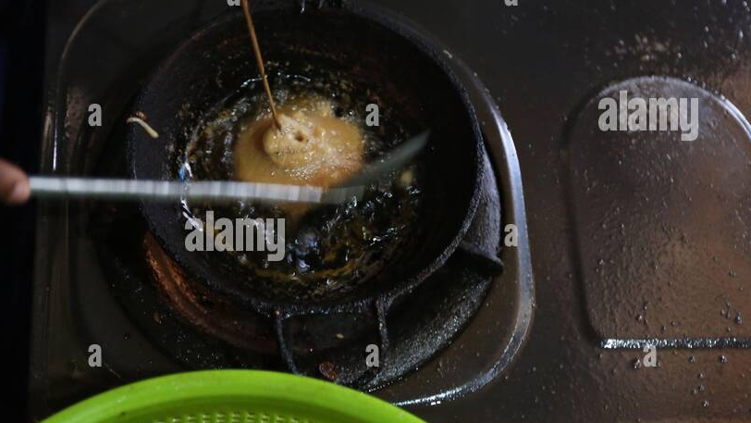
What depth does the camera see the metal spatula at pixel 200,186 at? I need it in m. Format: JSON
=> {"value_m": 0.637}
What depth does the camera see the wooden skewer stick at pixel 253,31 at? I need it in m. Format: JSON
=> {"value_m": 0.681}
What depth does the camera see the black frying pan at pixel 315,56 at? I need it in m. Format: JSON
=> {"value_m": 0.722}
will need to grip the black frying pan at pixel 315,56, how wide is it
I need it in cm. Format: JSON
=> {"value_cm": 22.2}
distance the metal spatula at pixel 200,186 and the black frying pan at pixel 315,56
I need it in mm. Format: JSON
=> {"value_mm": 148}
